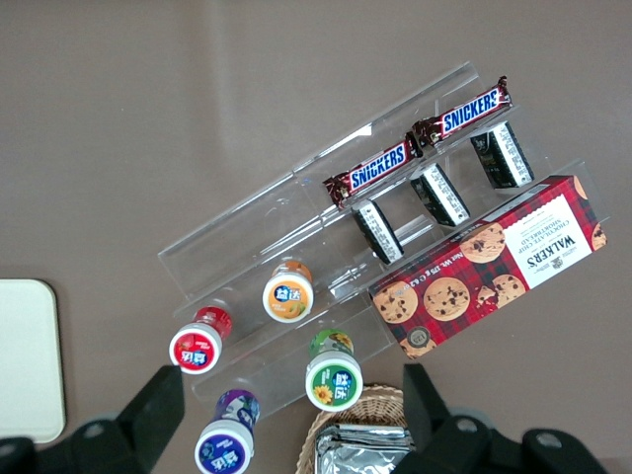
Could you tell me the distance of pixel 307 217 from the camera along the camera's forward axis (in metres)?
0.58

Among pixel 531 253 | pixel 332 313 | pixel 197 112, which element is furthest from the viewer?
pixel 197 112

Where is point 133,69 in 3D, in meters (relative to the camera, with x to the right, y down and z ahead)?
(-0.264, -0.231, 0.554)

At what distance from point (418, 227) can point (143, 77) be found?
1.472ft

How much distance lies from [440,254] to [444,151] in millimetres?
121

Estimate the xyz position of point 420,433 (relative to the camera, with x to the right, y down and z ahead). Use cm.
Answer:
(2.9, 5.8, 11.6)

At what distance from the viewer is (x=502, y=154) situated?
0.42 meters

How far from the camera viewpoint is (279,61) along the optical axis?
0.56m

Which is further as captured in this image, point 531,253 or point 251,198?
point 251,198

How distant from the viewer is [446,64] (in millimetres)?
560

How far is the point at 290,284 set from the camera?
1.352ft

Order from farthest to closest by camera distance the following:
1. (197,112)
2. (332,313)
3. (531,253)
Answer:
(197,112)
(332,313)
(531,253)

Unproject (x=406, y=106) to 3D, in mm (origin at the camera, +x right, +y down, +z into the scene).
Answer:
(121, -184, 562)

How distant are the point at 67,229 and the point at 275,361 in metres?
0.36

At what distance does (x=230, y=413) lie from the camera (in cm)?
44.1

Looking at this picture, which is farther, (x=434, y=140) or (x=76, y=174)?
(x=76, y=174)

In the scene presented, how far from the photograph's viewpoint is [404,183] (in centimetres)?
56.8

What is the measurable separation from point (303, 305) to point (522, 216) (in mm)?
250

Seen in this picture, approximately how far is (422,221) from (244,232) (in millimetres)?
265

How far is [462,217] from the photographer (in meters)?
0.42

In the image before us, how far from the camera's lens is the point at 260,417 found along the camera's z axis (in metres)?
0.51

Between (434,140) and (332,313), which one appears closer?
(434,140)

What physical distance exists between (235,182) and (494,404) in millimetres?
535
